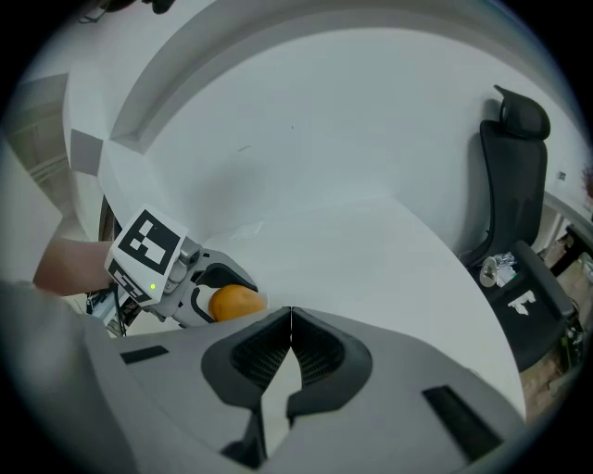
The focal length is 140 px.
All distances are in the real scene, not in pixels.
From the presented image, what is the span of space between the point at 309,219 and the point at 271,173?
19.9cm

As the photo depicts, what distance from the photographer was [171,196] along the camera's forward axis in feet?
1.807

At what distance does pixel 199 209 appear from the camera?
570mm

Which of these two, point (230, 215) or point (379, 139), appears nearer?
point (379, 139)

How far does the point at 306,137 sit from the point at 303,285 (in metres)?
0.400

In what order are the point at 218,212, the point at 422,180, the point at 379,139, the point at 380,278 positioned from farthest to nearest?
1. the point at 218,212
2. the point at 422,180
3. the point at 379,139
4. the point at 380,278

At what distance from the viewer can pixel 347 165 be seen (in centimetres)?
38.9

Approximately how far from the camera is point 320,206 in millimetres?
484

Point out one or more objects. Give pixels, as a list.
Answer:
- black office chair (514,186)

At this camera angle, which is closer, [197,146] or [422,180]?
[422,180]

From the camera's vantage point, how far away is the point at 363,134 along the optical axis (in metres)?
0.329

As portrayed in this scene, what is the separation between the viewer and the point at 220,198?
521 millimetres

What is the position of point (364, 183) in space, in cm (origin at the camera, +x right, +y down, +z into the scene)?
(22.2, -17.5, 41.3)

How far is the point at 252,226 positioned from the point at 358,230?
15.79 inches

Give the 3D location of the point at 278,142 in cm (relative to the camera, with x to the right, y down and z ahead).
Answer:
(-5.4, -29.2, 37.8)

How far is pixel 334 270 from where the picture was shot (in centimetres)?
26.2

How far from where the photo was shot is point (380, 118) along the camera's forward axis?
0.292 meters

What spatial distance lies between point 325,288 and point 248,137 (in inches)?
18.75
